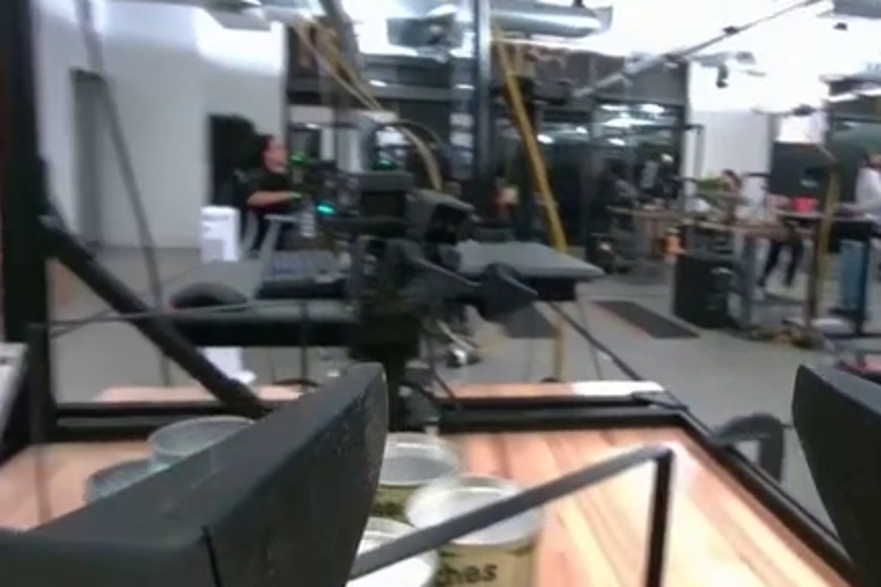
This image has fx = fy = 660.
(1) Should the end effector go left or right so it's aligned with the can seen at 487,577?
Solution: left
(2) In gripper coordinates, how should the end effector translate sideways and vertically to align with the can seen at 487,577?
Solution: 0.034 m to the left and 0.169 m down
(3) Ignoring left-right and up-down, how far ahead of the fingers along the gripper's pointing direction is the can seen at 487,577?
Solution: 0.127 m
